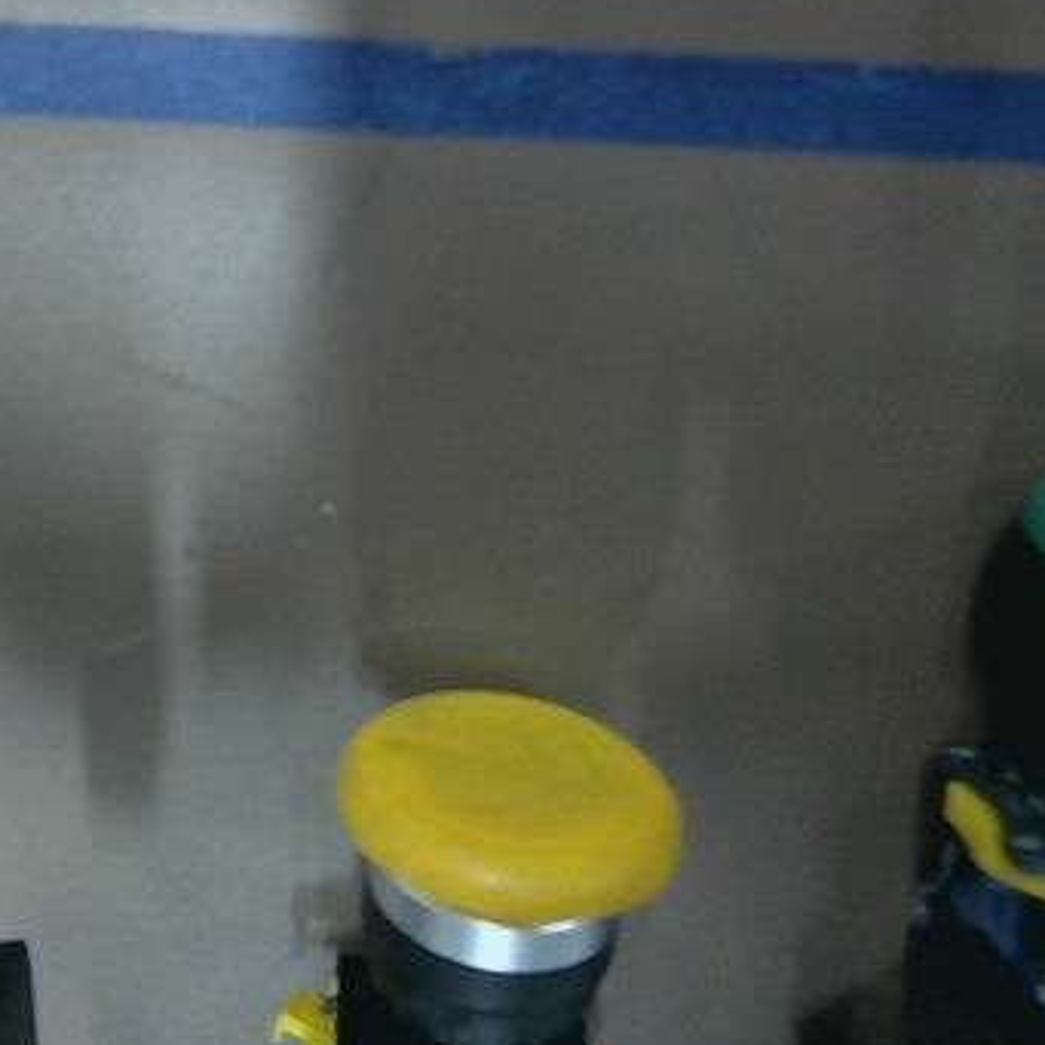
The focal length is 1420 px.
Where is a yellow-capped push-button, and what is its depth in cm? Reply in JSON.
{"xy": [510, 810], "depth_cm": 15.3}
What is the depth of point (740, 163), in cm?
15.9
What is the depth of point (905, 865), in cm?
18.4
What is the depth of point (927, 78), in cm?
15.6
